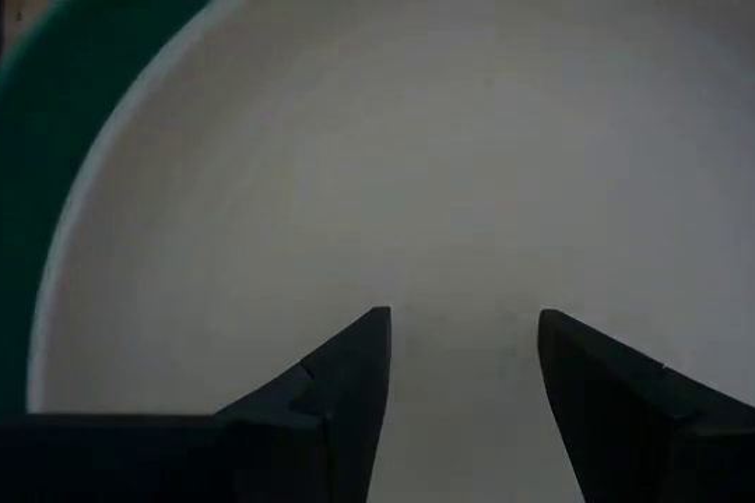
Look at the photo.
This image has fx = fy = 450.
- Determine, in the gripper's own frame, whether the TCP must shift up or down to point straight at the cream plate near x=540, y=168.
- Up
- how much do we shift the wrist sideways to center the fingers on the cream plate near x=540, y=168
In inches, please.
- Right 0.9 in
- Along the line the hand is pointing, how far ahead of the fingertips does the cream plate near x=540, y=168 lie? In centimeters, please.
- About 4.4 cm
